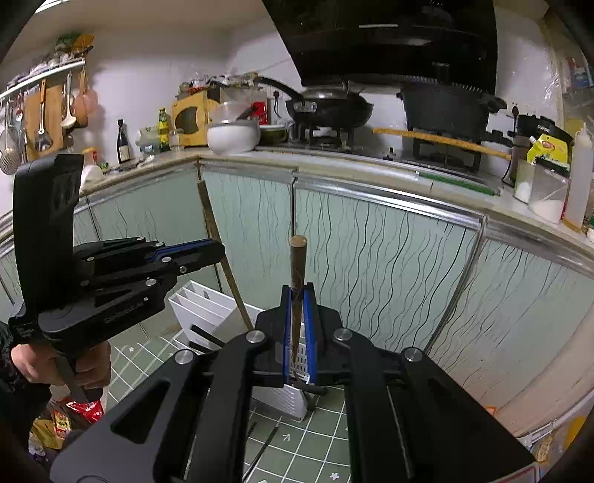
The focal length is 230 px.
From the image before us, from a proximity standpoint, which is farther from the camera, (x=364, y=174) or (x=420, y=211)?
(x=364, y=174)

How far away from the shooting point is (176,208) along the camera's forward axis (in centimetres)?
77.8

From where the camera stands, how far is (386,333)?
1.839 ft

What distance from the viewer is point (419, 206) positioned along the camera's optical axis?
0.396m

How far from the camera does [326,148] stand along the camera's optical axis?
642 mm

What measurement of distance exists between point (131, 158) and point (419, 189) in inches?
52.27

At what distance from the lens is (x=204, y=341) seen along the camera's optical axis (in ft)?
0.992

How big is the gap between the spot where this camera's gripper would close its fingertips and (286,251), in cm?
54.9

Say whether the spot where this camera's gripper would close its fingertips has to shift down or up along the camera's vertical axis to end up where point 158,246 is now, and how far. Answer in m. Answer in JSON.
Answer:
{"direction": "up", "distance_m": 0.030}

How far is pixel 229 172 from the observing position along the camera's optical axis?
69.9 centimetres

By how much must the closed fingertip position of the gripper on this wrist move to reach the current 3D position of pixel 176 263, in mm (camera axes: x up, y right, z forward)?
(19, -82, 12)

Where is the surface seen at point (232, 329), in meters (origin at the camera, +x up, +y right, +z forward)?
(-0.128, -0.087, 0.292)

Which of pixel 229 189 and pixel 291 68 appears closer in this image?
pixel 229 189

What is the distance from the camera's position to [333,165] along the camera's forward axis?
0.491 metres

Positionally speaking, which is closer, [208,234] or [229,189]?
[229,189]

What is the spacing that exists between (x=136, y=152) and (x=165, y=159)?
0.488 metres

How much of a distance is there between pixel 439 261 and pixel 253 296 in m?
0.713

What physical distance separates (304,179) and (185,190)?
503 millimetres

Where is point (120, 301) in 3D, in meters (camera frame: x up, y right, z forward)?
(-0.034, -0.093, 0.092)

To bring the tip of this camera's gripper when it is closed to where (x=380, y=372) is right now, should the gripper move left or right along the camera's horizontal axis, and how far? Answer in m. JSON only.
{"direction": "right", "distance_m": 0.026}

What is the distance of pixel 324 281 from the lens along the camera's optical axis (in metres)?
0.633

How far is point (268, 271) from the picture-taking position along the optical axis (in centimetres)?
77.4

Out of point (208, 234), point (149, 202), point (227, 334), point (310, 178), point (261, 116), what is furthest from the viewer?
point (261, 116)

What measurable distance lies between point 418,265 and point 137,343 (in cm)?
66.4

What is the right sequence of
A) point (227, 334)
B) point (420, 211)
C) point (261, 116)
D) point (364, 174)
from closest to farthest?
1. point (227, 334)
2. point (420, 211)
3. point (364, 174)
4. point (261, 116)

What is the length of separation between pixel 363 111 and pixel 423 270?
1.780 feet

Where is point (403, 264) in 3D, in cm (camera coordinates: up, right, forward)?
(-6.0, 24.1, 46.3)
